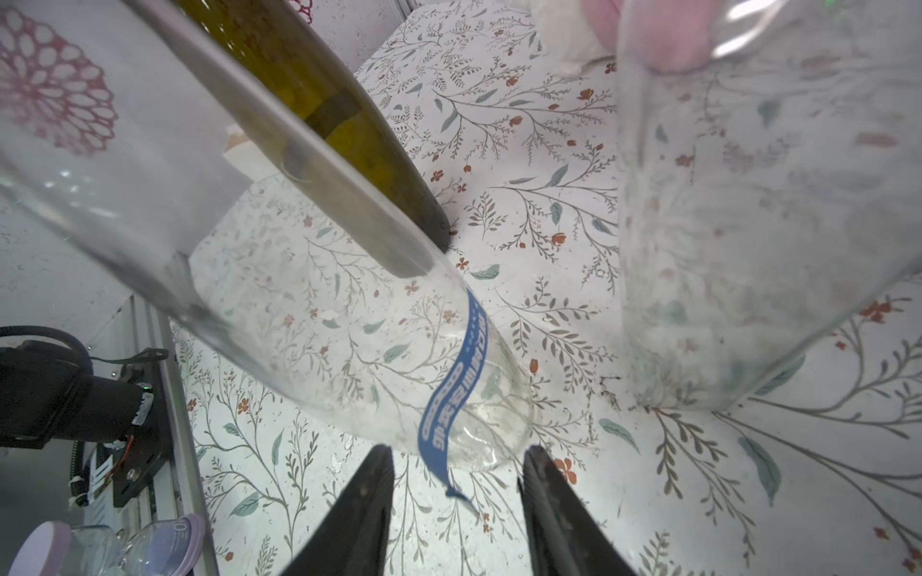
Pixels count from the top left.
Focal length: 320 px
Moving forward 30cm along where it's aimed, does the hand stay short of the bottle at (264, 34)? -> No.
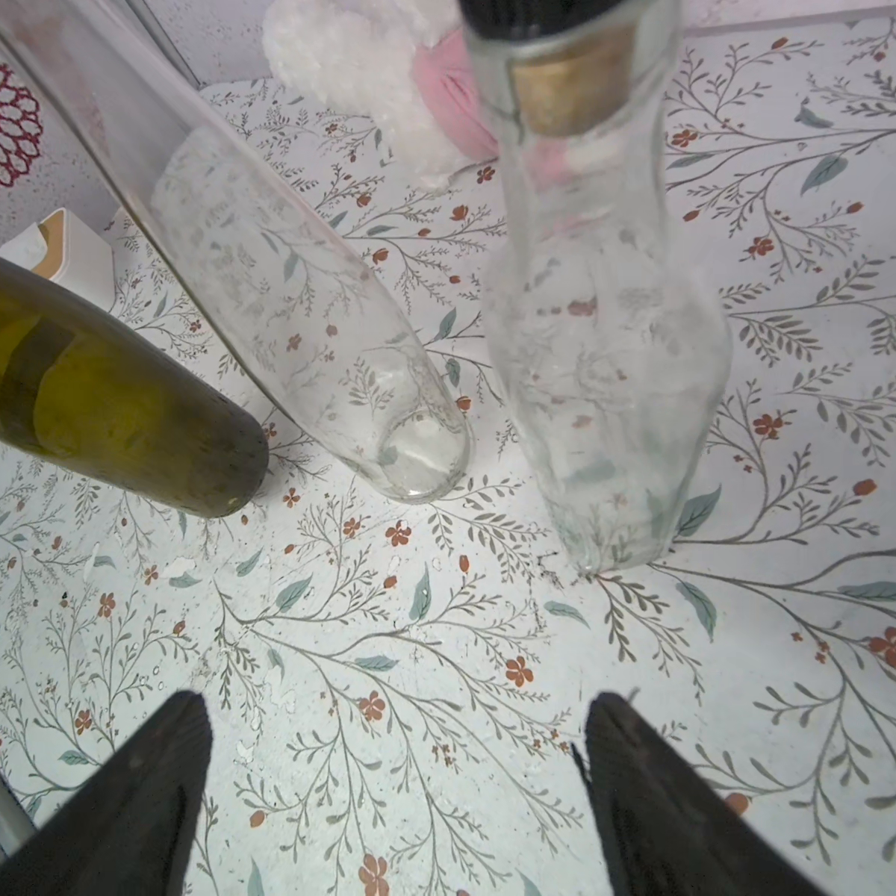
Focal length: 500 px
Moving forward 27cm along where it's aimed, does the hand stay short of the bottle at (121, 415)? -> No.
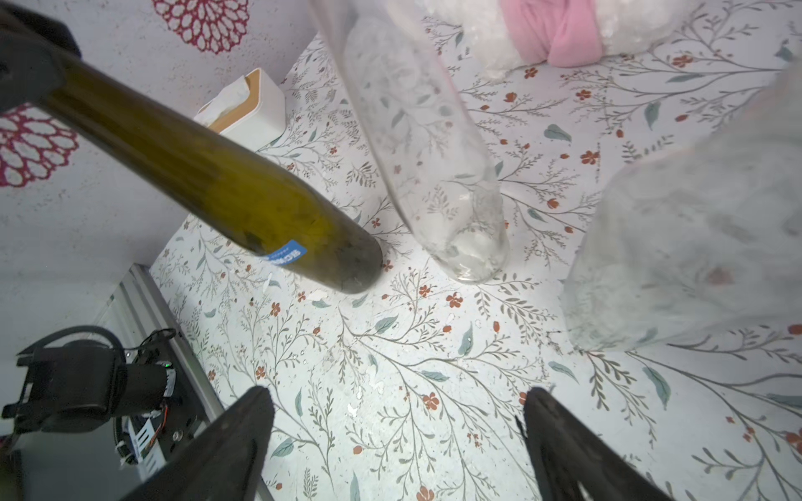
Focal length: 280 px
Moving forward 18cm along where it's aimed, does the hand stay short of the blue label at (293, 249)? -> No.
